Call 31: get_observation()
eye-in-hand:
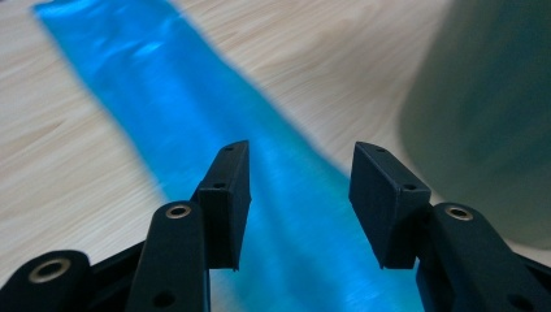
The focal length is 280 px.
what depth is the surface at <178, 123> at 21.5 centimetres.
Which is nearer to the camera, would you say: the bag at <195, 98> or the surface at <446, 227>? The surface at <446, 227>.
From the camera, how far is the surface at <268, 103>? 23.5 centimetres.
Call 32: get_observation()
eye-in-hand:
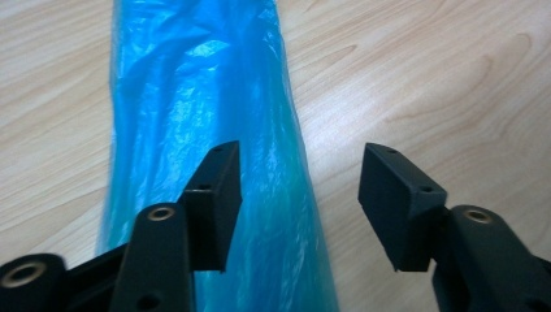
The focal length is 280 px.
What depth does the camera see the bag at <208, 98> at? 17.6 centimetres.
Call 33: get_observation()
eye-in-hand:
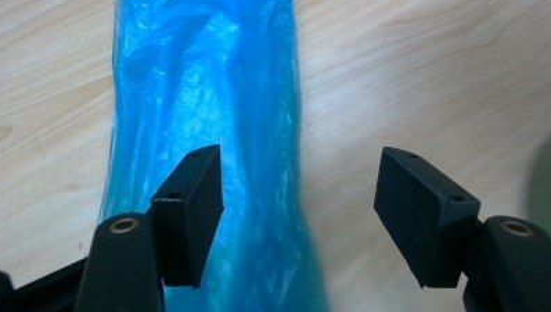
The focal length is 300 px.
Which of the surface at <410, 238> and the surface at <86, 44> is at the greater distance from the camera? The surface at <86, 44>.
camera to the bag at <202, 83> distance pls 17.6 centimetres.
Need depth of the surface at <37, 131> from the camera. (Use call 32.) 16.6 centimetres.
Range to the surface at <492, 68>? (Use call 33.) 18.5 centimetres.
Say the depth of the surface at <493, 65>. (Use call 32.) 19.4 centimetres.
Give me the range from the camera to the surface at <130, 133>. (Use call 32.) 16.6 centimetres.
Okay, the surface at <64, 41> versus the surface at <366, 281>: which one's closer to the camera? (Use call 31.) The surface at <366, 281>.
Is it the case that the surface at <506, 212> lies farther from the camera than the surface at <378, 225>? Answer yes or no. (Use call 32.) Yes.
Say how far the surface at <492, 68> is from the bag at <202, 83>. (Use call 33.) 17.6 centimetres.
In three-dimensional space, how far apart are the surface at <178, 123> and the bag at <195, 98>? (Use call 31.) 3.0 centimetres.
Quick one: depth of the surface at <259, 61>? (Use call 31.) 26.6 centimetres.
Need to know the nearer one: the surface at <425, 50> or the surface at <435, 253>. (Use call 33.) The surface at <435, 253>.
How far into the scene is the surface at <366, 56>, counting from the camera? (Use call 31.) 28.5 centimetres.
